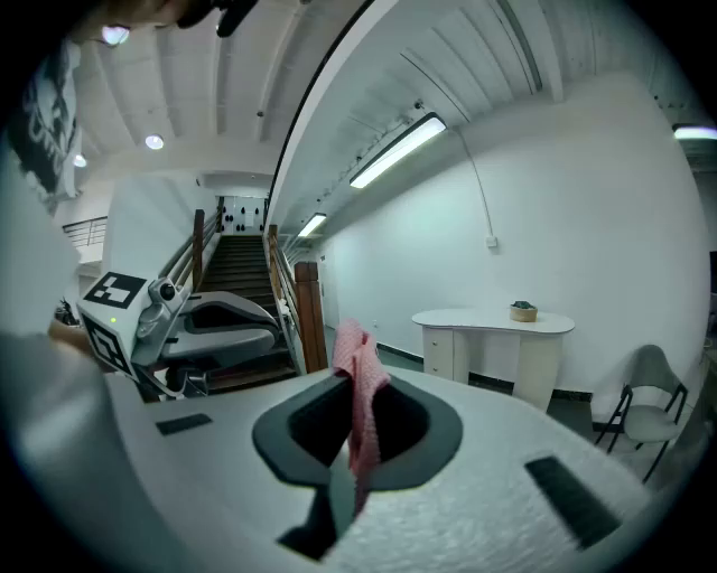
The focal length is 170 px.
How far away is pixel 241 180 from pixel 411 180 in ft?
19.16

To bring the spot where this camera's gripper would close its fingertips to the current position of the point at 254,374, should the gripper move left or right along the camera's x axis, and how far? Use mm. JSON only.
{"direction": "left", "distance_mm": 1159}

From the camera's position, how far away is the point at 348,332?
117 millimetres

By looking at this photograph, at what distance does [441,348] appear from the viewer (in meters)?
1.17

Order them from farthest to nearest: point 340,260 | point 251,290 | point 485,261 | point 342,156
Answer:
1. point 340,260
2. point 251,290
3. point 342,156
4. point 485,261

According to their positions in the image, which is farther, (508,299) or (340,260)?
(340,260)

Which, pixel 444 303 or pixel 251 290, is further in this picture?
pixel 251 290

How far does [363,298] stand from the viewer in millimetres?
2991

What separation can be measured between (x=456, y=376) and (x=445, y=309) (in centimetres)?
67.5

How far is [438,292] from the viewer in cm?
175.3

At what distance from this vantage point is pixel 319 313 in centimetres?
130.9

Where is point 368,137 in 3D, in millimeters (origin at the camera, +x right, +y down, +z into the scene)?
(94, -1589, 1486)

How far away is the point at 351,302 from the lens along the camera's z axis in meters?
3.37

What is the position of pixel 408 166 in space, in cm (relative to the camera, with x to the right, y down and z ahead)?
(63.5, -152.3, 188.1)

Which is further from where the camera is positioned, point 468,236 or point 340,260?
point 340,260

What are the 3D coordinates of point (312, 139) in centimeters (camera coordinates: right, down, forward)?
(-41.9, -128.1, 119.7)

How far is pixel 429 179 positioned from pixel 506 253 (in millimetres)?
1163

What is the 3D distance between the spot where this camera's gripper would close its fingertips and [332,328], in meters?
4.39

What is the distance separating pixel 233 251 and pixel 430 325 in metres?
4.55

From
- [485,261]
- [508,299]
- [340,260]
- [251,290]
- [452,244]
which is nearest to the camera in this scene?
[508,299]

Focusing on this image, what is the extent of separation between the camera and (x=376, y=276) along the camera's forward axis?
103.39 inches

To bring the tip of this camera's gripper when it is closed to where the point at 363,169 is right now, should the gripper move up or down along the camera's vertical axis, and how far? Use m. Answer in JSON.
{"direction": "up", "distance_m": 1.265}

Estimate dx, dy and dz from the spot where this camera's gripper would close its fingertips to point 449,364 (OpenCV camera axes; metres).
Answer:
(0.713, 0.579, 1.045)

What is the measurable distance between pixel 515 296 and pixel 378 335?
204.3 cm

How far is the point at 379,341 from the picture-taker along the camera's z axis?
8.883ft

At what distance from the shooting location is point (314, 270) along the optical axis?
4.281 feet

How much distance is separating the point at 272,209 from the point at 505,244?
10.575ft
